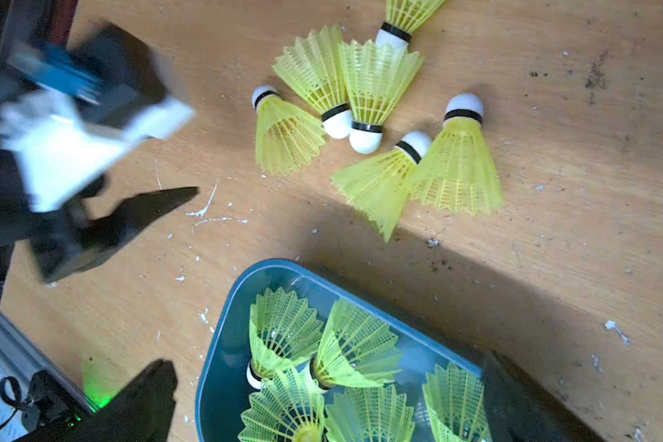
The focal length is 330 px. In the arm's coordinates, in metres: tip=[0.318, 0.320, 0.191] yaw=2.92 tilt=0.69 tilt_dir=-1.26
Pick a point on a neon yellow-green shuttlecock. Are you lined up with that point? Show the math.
Neon yellow-green shuttlecock: at (281, 434)
Spot straight below the gripper: (407, 284)
Gap right in the image ≈ -0.093 m
Gap up in the image ≈ -0.106 m
Image right, in the arm's axes = (cos(yaw), sin(yaw)) = (cos(2.92), sin(2.92)) = (-0.976, 0.220)
Image up, in the arm's axes = (-sin(yaw), cos(yaw)) = (-0.220, -0.976)
Move = gap right · image right + gap up · image up = -0.093 · (-0.976, 0.220) + (-0.106) · (-0.220, -0.976) = (0.114, 0.083) m
Target = tip + move = (0.318, 0.320) + (0.114, 0.083) = (0.432, 0.403) m
Distance to move = √(0.114² + 0.083²) = 0.141 m
Lined up (within 0.02 m)? 0.141 ≥ 0.02, so no
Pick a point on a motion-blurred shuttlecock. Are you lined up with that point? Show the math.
Motion-blurred shuttlecock: at (454, 182)
Spot straight below the gripper: (407, 284)
Gap right in the image ≈ 0.037 m
Gap up in the image ≈ 0.074 m
Image right, in the arm's axes = (cos(yaw), sin(yaw)) = (cos(2.92), sin(2.92)) = (-0.976, 0.220)
Image up, in the arm's axes = (-sin(yaw), cos(yaw)) = (-0.220, -0.976)
Move = gap right · image right + gap up · image up = 0.037 · (-0.976, 0.220) + 0.074 · (-0.220, -0.976) = (-0.052, -0.064) m
Target = tip + move = (0.318, 0.320) + (-0.052, -0.064) = (0.266, 0.256) m
Distance to move = √((-0.052)² + (-0.064)²) = 0.082 m
Lined up (within 0.02 m)? 0.082 ≥ 0.02, so no
